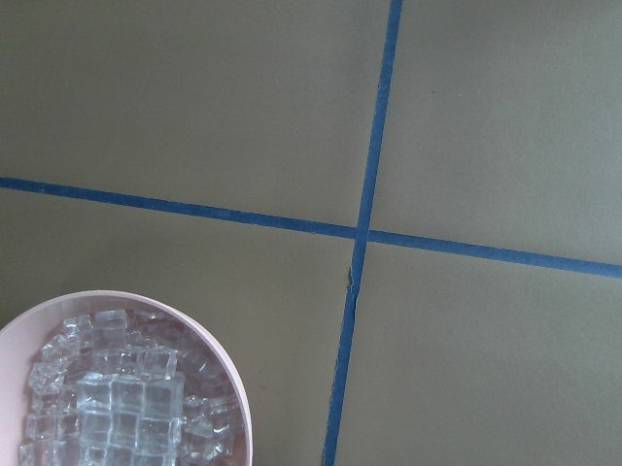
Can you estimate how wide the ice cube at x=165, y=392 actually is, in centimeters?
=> 2.7 centimeters
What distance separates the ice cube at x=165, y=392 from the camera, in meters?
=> 0.328 meters
